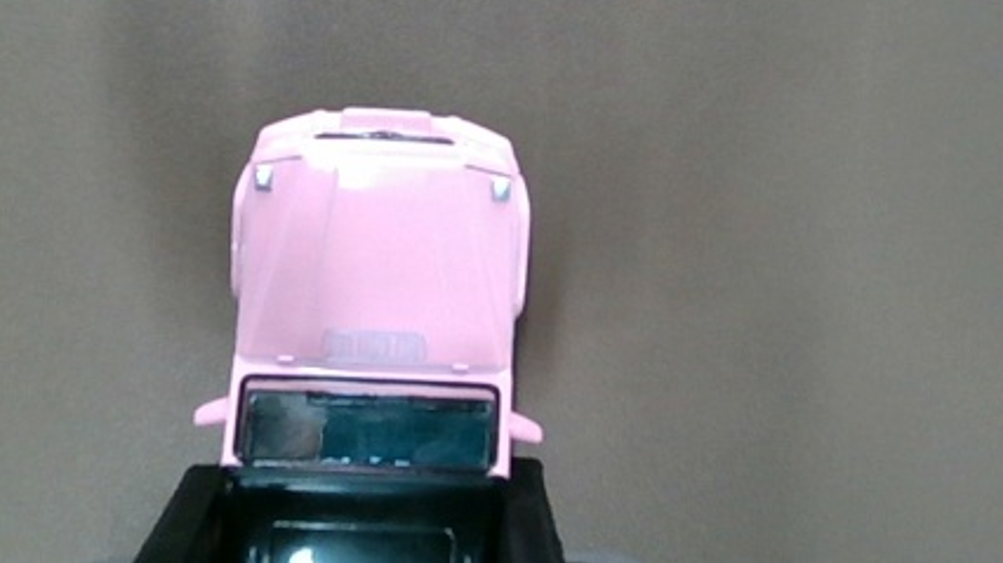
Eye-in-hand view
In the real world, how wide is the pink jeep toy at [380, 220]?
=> approx. 4.7 centimeters
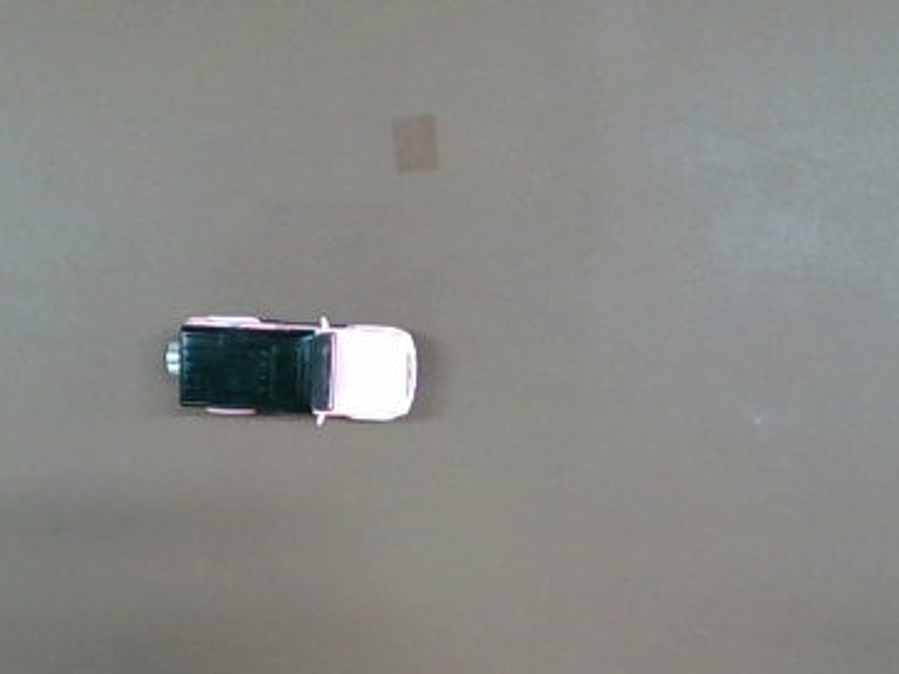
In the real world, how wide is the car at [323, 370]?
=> approx. 4.9 centimeters
